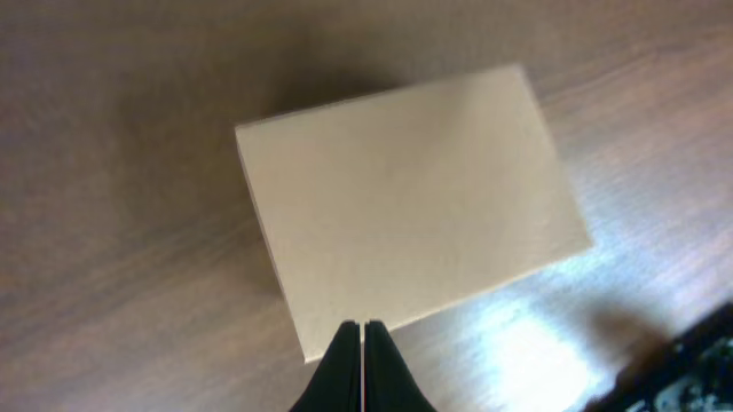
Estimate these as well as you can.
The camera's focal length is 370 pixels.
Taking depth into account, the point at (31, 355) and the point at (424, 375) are thirty-one centimetres apart.
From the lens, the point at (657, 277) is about forty-two centimetres away.
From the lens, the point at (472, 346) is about thirty-six centimetres away.
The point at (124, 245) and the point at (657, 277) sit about fifty-four centimetres from each other.
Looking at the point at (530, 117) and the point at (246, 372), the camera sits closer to the point at (530, 117).
